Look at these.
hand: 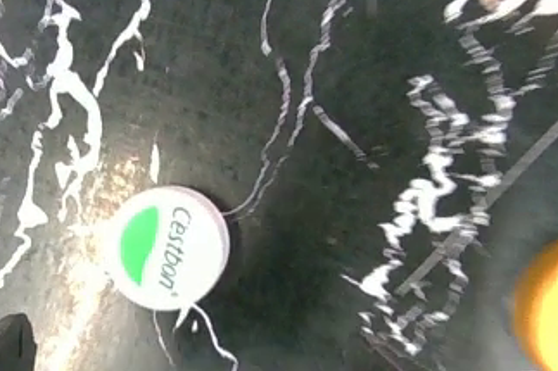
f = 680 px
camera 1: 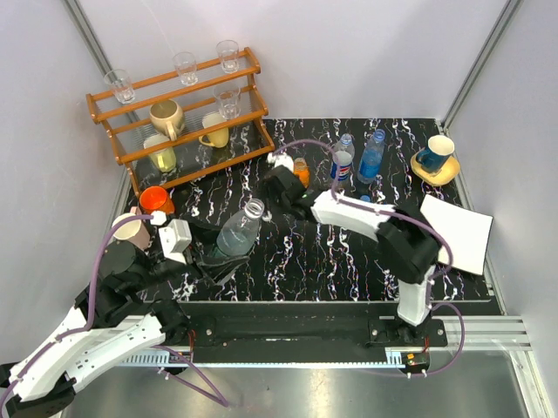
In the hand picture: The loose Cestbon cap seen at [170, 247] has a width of 3 centimetres.
